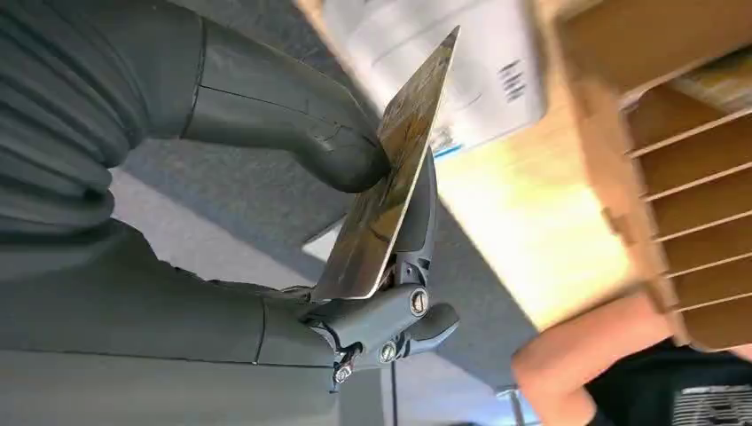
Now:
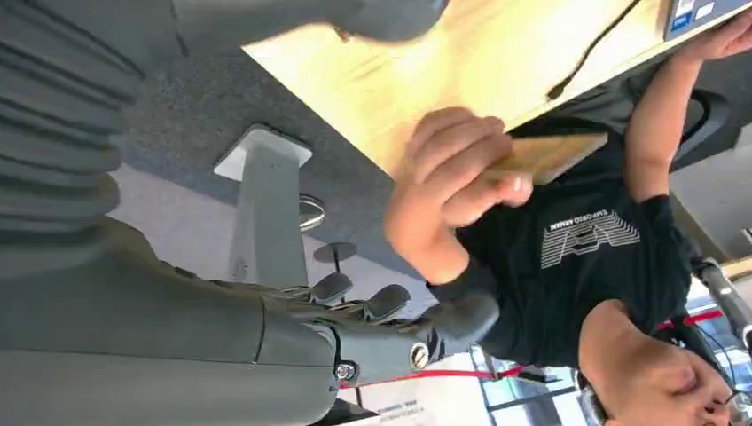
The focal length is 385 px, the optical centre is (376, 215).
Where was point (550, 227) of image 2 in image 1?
[682, 391]
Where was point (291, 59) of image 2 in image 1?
[509, 255]
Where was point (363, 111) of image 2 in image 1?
[546, 290]
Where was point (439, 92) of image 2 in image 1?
[621, 281]
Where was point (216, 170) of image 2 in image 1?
[305, 248]
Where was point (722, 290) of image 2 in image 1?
out of view
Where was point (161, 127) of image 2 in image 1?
[268, 205]
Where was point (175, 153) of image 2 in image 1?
[272, 228]
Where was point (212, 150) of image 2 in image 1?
[305, 230]
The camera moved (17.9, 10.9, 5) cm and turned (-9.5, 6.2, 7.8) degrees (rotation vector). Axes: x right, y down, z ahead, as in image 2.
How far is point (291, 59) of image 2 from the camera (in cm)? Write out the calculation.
In image 1: (509, 255)
Lens distortion: small
With the camera's turn undone = (509, 255) rotated by (9.5, -6.2, -7.8) degrees = (464, 176)
Shift in x = 464 - 291 = 173 px
Pixels from centre = 464 - 376 = 88 px
Depth = (focal length × move right - pixels from centre × move ahead) / shift = (385 × 17.9 - 88 × 5) / 173 = (6891.5 - 440) / 173 = 6451.5 / 173 = 37.3 cm
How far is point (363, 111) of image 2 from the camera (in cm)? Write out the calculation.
In image 1: (546, 290)
Lens distortion: small
With the camera's turn undone = (546, 290) rotated by (9.5, -6.2, -7.8) degrees = (500, 204)
Shift in x = 500 - 363 = 137 px
Pixels from centre = 500 - 376 = 124 px
Depth = (focal length × move right - pixels from centre × move ahead) / shift = (385 × 17.9 - 124 × 5) / 137 = (6891.5 - 620) / 137 = 6271.5 / 137 = 45.8 cm
